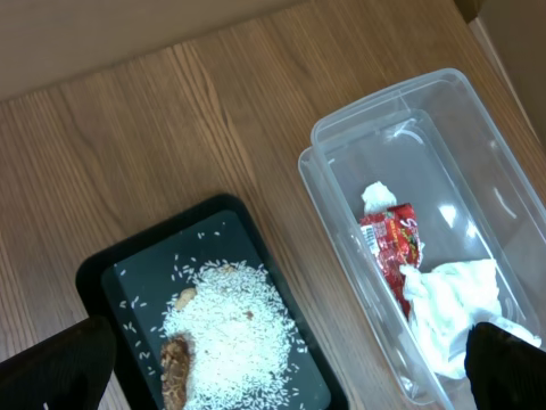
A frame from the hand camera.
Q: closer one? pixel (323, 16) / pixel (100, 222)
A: Going with pixel (100, 222).
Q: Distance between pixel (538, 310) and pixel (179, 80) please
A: About 518 mm, straight-line.
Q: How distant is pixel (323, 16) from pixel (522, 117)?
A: I'd say 314 mm.
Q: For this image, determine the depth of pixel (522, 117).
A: That's 499 mm.
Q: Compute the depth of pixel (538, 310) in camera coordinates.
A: I'd say 418 mm.
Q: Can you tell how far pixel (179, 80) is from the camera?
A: Pixel (179, 80) sits about 468 mm away.
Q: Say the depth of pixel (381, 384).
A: Somewhere near 408 mm.
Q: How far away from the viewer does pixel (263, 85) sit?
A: Somewhere near 478 mm.
